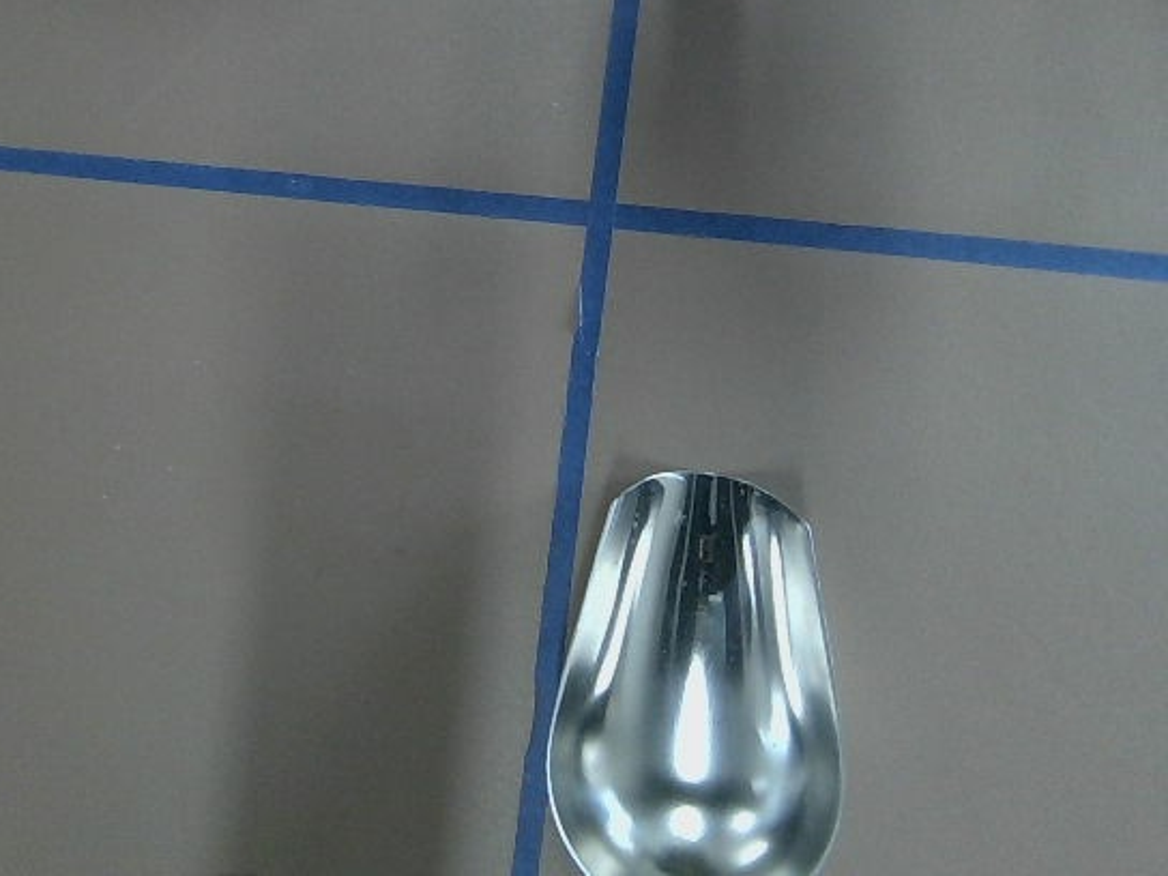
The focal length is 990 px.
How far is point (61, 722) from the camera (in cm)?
39.5
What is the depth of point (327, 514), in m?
0.388
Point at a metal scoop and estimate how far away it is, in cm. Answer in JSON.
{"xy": [692, 746], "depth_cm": 34.3}
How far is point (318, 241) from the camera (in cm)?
39.5
